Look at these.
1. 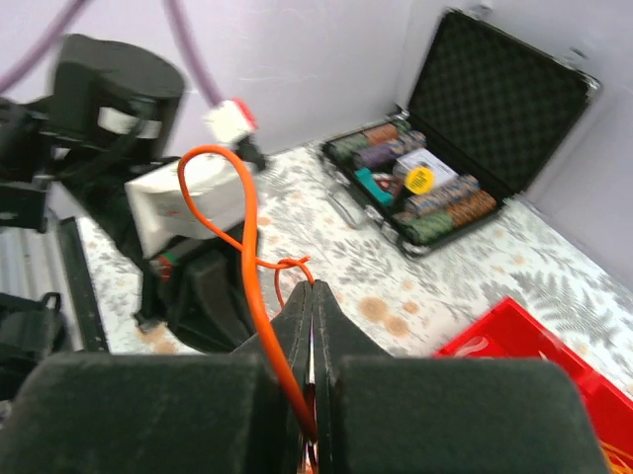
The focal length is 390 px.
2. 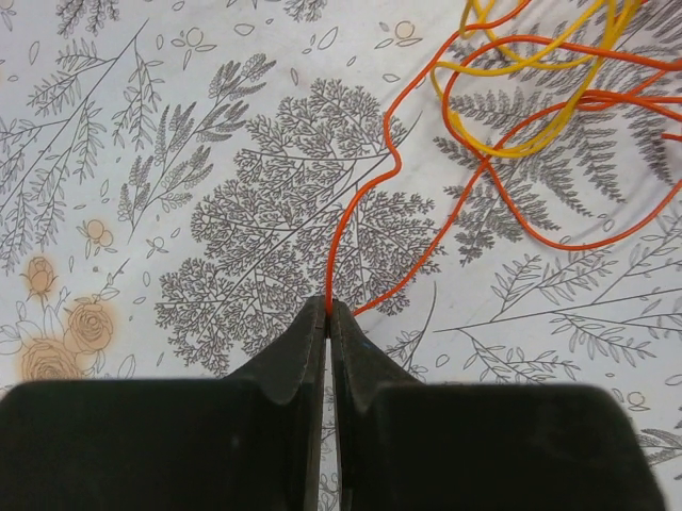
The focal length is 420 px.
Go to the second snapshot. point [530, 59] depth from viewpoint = 16cm.
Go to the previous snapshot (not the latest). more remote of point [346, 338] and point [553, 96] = Point [553, 96].
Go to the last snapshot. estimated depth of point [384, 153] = 18cm.
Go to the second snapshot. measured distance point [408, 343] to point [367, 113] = 10cm.
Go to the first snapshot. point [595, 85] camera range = 51cm.
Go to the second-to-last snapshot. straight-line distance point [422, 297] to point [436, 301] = 2cm.
